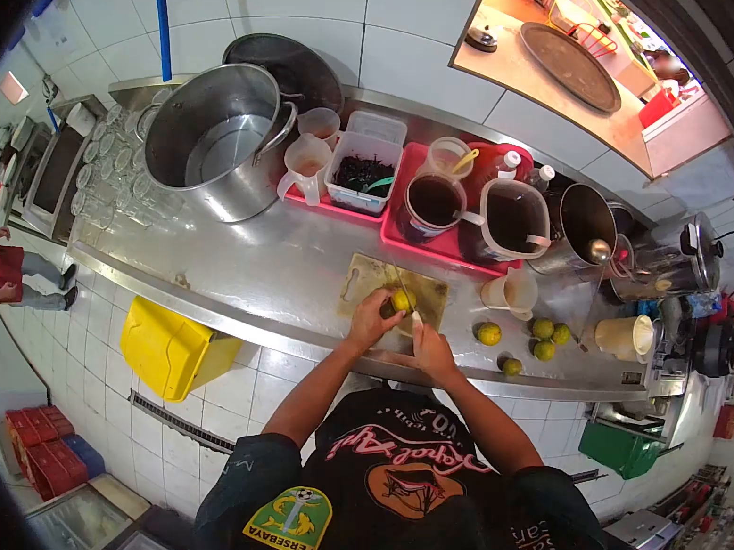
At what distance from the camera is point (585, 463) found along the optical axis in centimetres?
133.8

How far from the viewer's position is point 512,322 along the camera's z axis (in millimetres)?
707

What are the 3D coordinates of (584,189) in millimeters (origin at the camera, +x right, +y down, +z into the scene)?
(562, -223, 575)

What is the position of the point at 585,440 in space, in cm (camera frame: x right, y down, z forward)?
(149.3, 119.5, 134.4)

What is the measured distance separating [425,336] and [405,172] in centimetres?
39.7

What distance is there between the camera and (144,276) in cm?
64.1

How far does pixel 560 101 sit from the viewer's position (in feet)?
1.457

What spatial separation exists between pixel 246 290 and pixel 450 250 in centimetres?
51.0

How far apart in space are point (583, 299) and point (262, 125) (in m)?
1.035

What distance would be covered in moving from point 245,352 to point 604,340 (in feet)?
5.146

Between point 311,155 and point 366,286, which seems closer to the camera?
point 311,155

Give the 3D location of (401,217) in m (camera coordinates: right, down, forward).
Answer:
(0.080, -0.135, 0.667)

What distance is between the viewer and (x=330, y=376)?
49.5cm

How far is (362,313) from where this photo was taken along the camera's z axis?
59.5 cm

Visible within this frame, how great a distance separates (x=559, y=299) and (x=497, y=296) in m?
0.290

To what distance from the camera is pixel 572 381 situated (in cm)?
65.5

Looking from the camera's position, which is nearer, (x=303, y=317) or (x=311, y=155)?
(x=311, y=155)

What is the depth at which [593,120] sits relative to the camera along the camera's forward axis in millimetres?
445

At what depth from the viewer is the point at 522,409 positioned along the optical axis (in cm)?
140.6

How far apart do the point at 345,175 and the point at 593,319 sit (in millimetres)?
839
